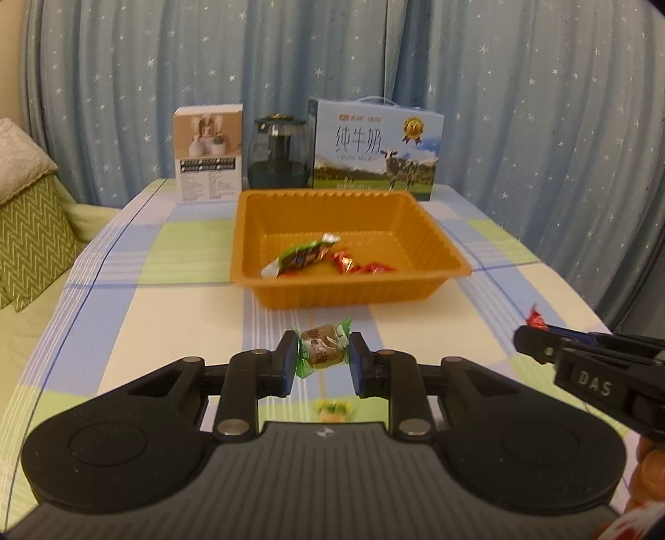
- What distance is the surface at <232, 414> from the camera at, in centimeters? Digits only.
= 6.4
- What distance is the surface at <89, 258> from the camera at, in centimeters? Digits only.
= 39.1
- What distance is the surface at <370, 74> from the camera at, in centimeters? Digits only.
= 65.5
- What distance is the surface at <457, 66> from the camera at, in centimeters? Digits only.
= 66.4
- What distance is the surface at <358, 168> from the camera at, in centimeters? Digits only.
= 61.1
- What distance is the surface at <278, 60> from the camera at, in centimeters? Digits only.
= 71.9
